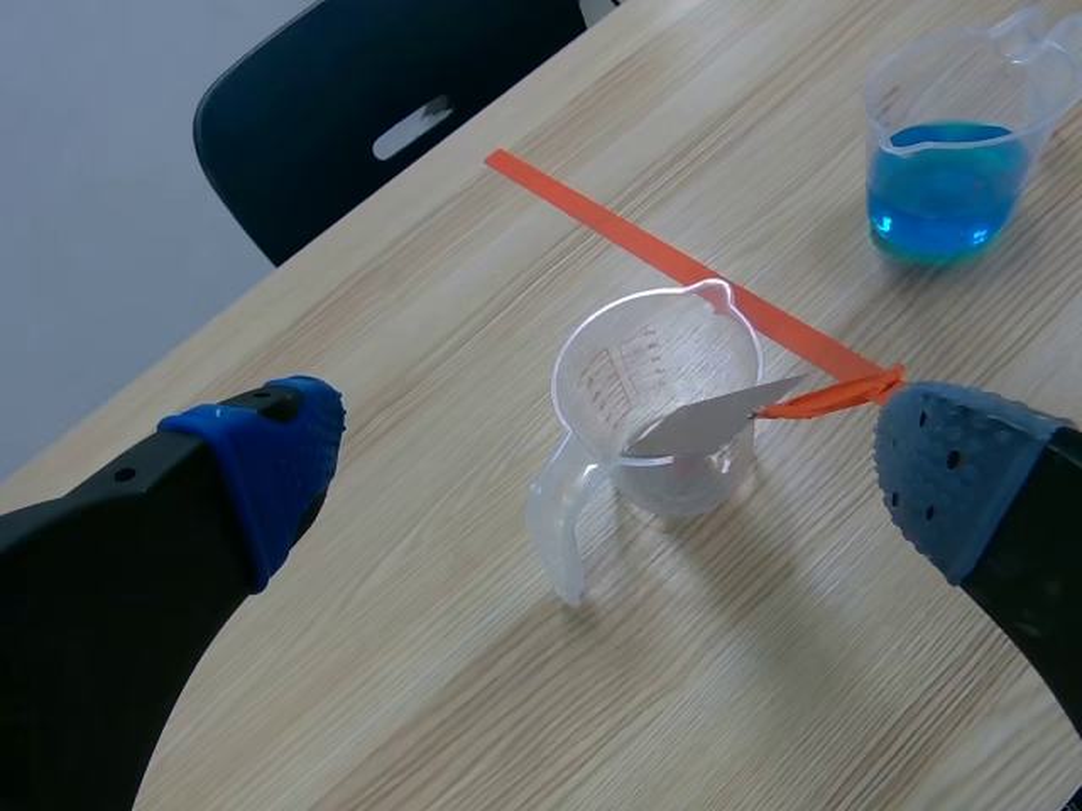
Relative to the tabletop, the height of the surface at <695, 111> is 0.0 cm.
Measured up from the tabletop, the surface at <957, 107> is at 4.4 cm.
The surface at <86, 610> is 27.3 cm above the tabletop.
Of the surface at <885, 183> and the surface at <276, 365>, the surface at <276, 365> is lower.
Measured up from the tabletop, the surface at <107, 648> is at 26.9 cm.
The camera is 32.4 cm above the tabletop.
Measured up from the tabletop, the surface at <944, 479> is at 22.4 cm.
